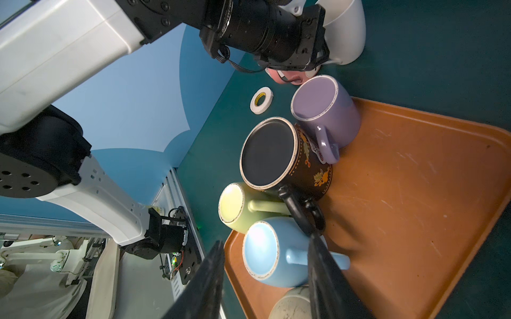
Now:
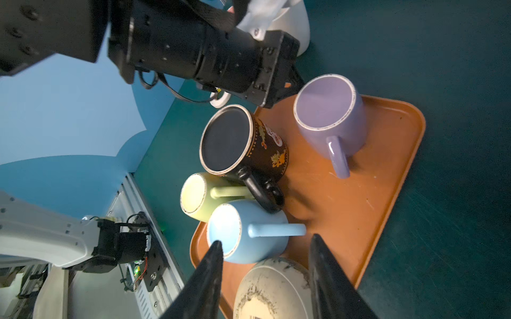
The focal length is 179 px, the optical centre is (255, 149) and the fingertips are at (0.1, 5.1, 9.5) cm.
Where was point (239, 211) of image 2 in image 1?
[277, 232]
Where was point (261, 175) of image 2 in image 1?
[301, 193]
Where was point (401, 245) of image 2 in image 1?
[481, 311]
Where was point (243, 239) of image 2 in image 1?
[281, 264]
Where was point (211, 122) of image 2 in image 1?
[253, 133]
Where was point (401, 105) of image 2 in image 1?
[490, 130]
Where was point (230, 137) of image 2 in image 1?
[272, 151]
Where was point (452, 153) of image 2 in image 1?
out of view
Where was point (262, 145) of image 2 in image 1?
[305, 163]
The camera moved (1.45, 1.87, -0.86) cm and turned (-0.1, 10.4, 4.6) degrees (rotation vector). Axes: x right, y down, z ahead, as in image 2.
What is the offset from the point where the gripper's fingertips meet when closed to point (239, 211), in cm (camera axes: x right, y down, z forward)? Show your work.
Match in image 1: (277, 232)
Lens distortion: small
With the camera's turn undone = (277, 232) rotated by (0.1, -10.4, -4.6) degrees = (251, 230)
Shift in y = 230 - 211 = 19 px
Pixels from centre = 230 - 149 = 81 px
Depth = (focal length * move down - pixels from centre * move ahead) / shift = (179 * 1.87 - 81 * (-0.86)) / 19 = (334.73 - (-69.66)) / 19 = 404.39 / 19 = 21.3 cm
Right of the camera ≈ -2.0 cm
Down from the camera ≈ 6.9 cm
From the fingertips = (right, down, depth) - fingertips = (-2.0, 6.9, 21.3) - (0.1, 5.1, 9.5) = (-2.1, 1.8, 11.8) cm
Between the fingers? no
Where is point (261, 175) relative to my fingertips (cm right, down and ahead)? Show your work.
Match in image 1: (301, 193)
Lens distortion: small, but non-square pixels can throw off triangulation
Estimated depth ≈ 27.1 cm
Right of the camera ≈ 0.8 cm
Down from the camera ≈ 3.7 cm
From the fingertips = (right, down, depth) - fingertips = (0.8, 3.7, 27.1) - (0.1, 5.1, 9.5) = (0.7, -1.4, 17.6) cm
Between the fingers? no
